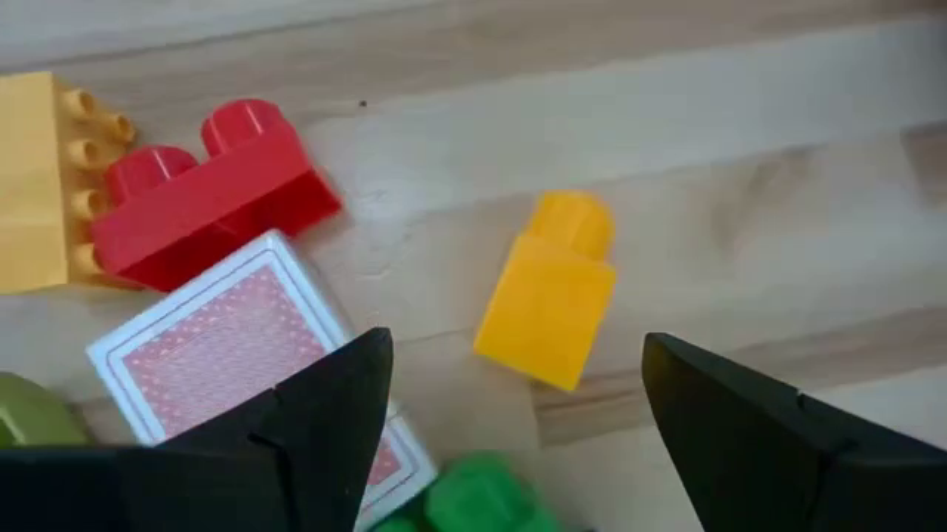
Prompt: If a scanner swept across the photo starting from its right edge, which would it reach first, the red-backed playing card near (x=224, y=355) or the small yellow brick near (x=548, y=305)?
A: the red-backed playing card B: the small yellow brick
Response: B

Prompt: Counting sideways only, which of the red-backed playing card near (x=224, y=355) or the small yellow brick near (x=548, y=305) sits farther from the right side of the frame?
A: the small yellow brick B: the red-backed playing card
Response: B

